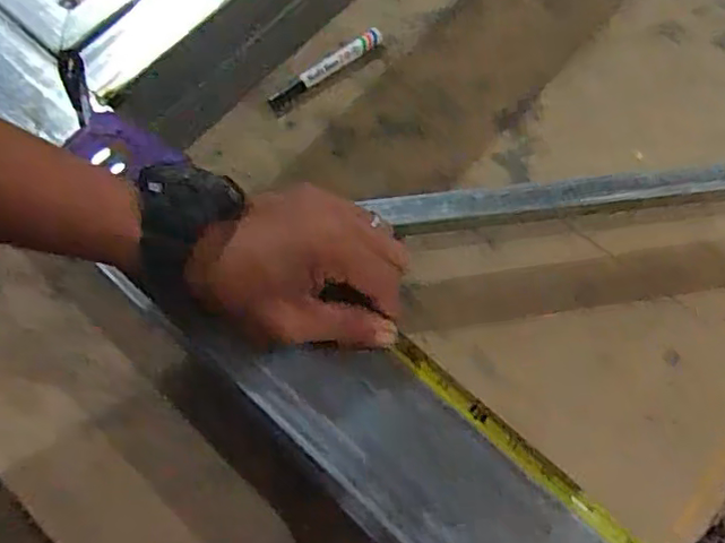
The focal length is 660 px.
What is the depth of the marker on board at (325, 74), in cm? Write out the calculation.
Endpoints: (268, 106), (381, 34)
Physical size ≈ 13.9 cm
Size in the image = √((381 - 268)² + (106 - 34)²) = 134 px
Depth = focal length × physical size / size in the image = 660 × 13.9 / 134 = 68.5 cm
